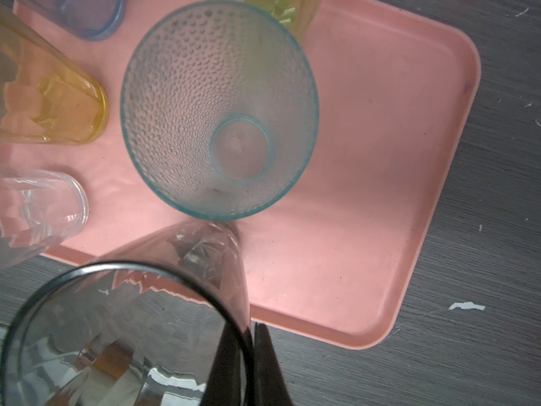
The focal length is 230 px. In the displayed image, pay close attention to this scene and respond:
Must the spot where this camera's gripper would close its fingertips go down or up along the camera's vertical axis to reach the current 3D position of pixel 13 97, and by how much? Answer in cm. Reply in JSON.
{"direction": "up", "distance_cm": 10.4}

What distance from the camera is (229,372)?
62 mm

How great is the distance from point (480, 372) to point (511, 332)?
48mm

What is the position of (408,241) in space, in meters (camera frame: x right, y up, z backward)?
(0.126, -0.033, -0.217)

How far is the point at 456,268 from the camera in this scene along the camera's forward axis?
0.746 feet

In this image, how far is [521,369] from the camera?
240 millimetres

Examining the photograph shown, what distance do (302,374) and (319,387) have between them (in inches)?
0.88

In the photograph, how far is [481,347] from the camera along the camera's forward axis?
0.775 ft

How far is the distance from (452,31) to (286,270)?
0.759 ft

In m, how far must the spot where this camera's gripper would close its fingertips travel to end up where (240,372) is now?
0.029

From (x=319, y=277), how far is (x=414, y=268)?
92mm

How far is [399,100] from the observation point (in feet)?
0.680

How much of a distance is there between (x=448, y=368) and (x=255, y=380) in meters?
0.273

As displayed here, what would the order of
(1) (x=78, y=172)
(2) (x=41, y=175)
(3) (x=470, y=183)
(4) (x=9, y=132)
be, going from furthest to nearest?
(3) (x=470, y=183) > (1) (x=78, y=172) > (2) (x=41, y=175) > (4) (x=9, y=132)

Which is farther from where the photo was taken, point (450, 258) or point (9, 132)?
point (450, 258)

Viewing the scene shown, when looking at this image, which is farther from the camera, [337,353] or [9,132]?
[337,353]

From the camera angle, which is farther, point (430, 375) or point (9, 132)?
point (430, 375)

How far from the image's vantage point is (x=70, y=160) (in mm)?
195

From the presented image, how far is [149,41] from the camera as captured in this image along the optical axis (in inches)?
3.31

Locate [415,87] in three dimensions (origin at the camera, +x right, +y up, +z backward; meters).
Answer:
(0.126, 0.094, -0.207)

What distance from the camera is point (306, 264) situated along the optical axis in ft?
0.707

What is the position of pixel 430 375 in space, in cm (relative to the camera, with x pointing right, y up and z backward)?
(16.0, -16.2, -23.7)

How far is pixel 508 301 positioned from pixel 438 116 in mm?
180

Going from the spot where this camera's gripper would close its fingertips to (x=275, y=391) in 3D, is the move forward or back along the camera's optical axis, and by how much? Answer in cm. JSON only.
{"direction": "back", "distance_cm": 3.5}

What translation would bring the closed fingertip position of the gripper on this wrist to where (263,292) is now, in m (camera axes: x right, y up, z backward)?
(0.000, -0.029, -0.122)

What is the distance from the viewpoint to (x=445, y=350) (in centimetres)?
23.5

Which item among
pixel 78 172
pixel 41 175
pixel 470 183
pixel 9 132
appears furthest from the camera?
pixel 470 183
